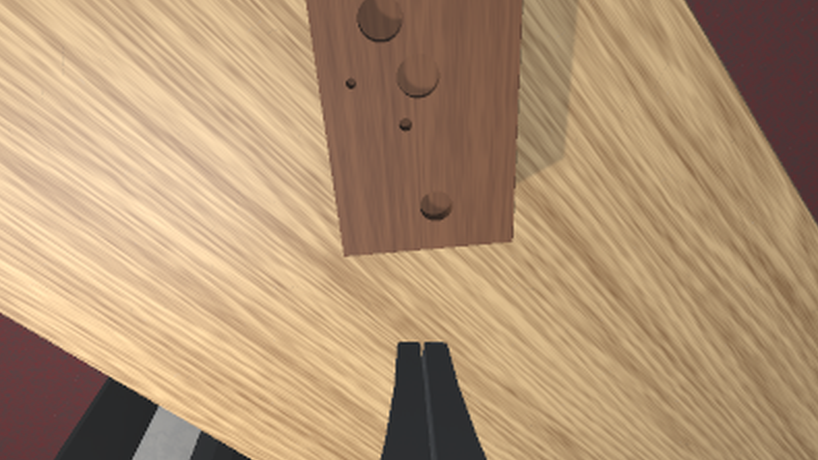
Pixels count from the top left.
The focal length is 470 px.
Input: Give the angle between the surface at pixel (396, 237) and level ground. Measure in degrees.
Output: 0°
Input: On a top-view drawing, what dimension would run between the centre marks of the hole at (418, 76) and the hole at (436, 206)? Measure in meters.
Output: 0.086 m
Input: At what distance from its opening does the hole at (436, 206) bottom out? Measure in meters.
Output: 0.010 m
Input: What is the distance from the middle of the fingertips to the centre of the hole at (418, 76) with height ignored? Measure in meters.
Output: 0.043 m
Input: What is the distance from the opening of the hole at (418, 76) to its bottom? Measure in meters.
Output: 0.007 m
